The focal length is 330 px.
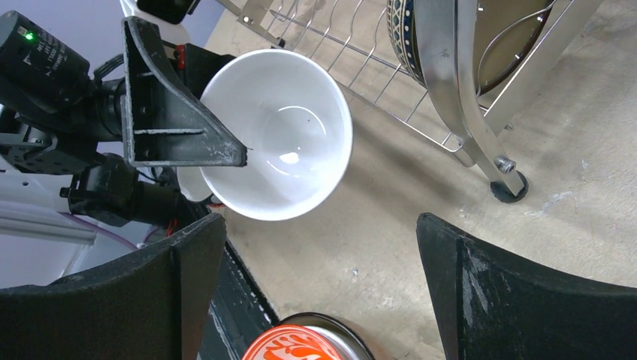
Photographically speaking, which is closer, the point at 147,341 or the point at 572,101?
the point at 147,341

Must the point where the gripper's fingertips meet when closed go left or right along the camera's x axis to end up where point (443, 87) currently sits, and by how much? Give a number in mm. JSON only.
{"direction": "right", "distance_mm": 48}

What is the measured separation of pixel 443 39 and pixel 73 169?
1.194 feet

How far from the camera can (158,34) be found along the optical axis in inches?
8.89

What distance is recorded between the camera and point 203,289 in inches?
4.78

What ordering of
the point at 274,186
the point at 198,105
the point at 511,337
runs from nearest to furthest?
the point at 511,337, the point at 198,105, the point at 274,186

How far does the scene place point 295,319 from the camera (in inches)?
9.21

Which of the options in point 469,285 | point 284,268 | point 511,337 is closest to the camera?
point 511,337

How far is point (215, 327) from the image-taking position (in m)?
0.390

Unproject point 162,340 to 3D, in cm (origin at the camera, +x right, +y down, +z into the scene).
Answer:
(-4.6, 4.4, 9.1)

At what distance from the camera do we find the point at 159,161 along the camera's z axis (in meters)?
0.220

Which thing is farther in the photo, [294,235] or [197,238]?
[294,235]

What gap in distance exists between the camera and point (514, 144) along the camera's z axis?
0.787 feet

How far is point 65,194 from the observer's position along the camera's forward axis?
391 millimetres

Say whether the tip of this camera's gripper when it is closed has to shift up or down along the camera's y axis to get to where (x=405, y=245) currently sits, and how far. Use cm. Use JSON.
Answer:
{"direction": "down", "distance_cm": 3.5}

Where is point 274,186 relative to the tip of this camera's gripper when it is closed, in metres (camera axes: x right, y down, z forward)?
(-0.036, -0.015, 0.097)

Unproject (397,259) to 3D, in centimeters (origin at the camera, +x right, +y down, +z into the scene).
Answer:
(6.1, 6.2, 27.4)

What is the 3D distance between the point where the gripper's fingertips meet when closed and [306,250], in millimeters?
199

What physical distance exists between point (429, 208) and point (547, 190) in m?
0.083

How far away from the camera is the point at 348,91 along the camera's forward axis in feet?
1.202

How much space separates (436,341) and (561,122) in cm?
17.9

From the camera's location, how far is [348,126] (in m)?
0.207

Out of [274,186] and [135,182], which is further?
[135,182]

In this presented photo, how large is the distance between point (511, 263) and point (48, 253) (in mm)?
1000

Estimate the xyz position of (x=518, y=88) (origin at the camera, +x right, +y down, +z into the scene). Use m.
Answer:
(0.110, -0.055, 0.183)

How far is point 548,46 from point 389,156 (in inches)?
5.97
